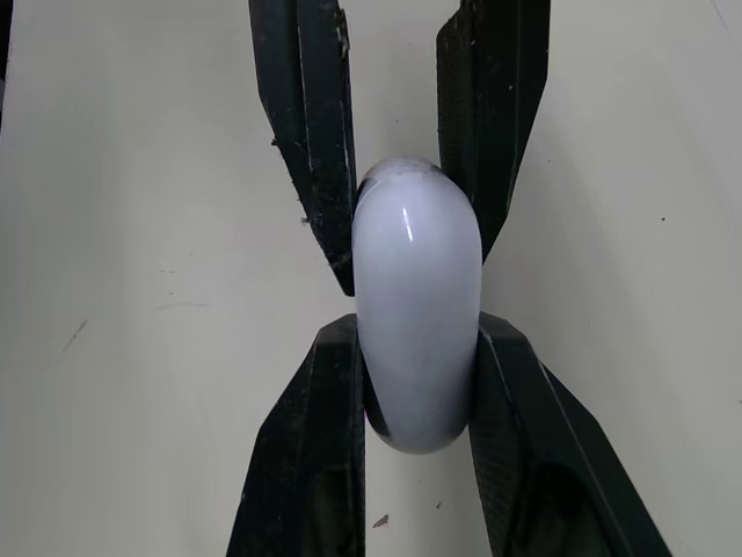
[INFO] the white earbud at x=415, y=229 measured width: 2 cm.
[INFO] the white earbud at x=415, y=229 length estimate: 5 cm.
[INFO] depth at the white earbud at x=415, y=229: 7 cm.
